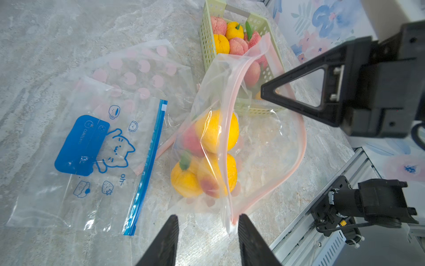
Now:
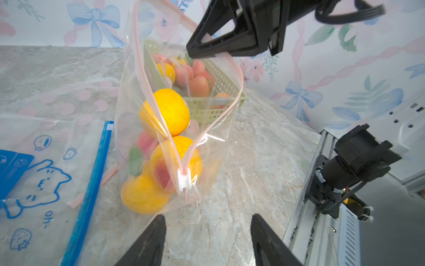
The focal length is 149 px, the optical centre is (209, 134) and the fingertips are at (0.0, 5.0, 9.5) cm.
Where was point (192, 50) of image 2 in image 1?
[266, 94]
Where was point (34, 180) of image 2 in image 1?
[111, 145]
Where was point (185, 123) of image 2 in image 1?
[233, 145]
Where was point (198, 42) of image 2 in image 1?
[274, 89]
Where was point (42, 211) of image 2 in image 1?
[118, 172]
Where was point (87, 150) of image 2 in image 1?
[146, 126]
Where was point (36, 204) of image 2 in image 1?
[114, 165]
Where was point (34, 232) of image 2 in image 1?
[114, 186]
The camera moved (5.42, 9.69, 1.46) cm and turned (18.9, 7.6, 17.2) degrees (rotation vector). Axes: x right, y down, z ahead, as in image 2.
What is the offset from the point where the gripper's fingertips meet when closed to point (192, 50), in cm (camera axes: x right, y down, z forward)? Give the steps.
In image 1: (266, 94)
Lens distortion: small
Corrected for the turn = (266, 94) rotated by (-18.9, -7.6, -17.2) degrees = (236, 133)
Shift in y = 133 − 50 = 83 px
Pixels from centre = 133 − 134 = -1 px
Depth = (focal length × move down − pixels from centre × move ahead) / shift = (149 × 9.69 − (-1) × 1.46) / 83 = (1443.81 − (-1.46)) / 83 = 1445.27 / 83 = 17.4 cm
Right of the camera ≈ -2.0 cm
Down from the camera ≈ -9.2 cm
From the fingertips = (right, down, depth) − fingertips = (-2.0, -9.2, 17.4) − (0.0, 5.0, 9.5) = (-2.0, -14.2, 7.9) cm
Between the fingers? no
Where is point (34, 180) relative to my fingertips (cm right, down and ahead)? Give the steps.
In image 1: (111, 145)
Lens distortion: small
Corrected for the turn = (111, 145) rotated by (-18.9, -7.6, -17.2) degrees = (82, 242)
Shift in y = 242 − 180 = 62 px
Pixels from centre = 242 − 134 = 108 px
Depth = (focal length × move down − pixels from centre × move ahead) / shift = (149 × 9.69 − 108 × 1.46) / 62 = (1443.81 − 157.68) / 62 = 1286.13 / 62 = 20.7 cm
Right of the camera ≈ -24.4 cm
Down from the camera ≈ 5.9 cm
From the fingertips = (right, down, depth) − fingertips = (-24.4, 5.9, 20.7) − (0.0, 5.0, 9.5) = (-24.4, 0.9, 11.2) cm
Between the fingers? no
